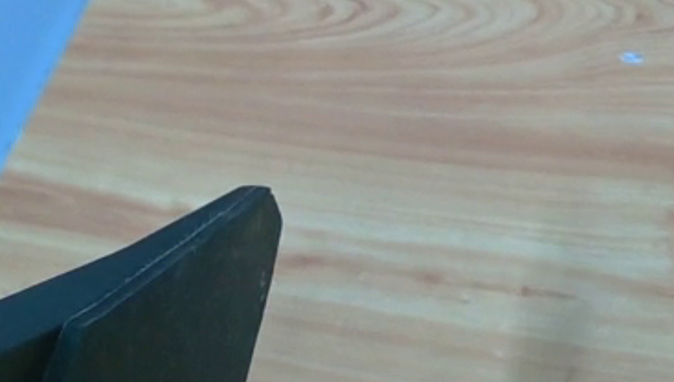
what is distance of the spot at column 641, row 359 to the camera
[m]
0.267 meters

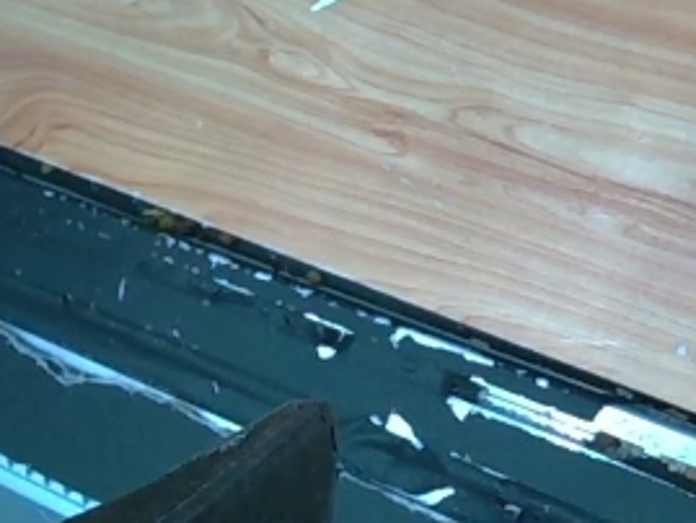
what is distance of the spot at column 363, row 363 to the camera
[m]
0.446 meters

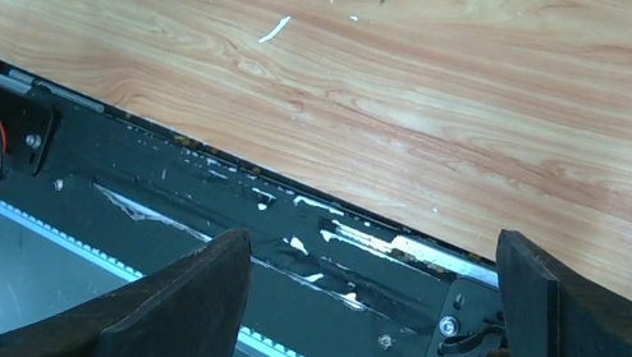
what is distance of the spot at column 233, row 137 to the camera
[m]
0.477 meters

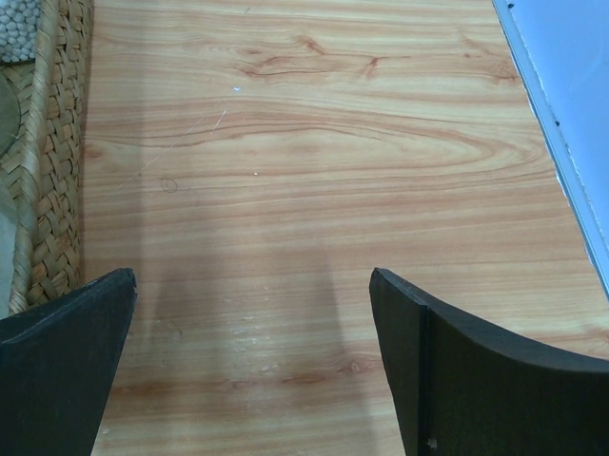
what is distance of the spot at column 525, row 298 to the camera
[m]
0.222 meters

